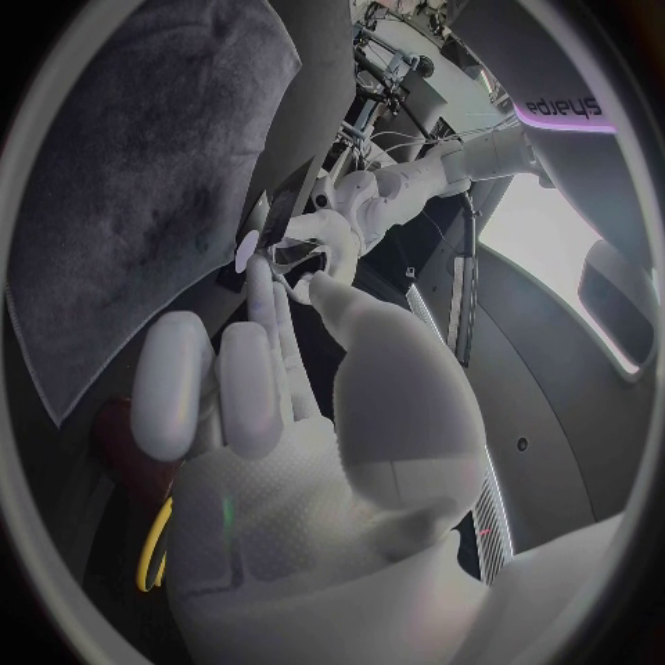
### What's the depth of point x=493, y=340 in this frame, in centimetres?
141.0 centimetres.

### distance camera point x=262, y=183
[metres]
0.292 metres.

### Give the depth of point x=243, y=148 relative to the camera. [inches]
7.4 inches.

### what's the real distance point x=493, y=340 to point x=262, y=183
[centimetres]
210.9 centimetres.

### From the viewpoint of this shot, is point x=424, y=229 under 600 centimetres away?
Yes.

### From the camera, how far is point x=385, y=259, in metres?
2.825 metres.

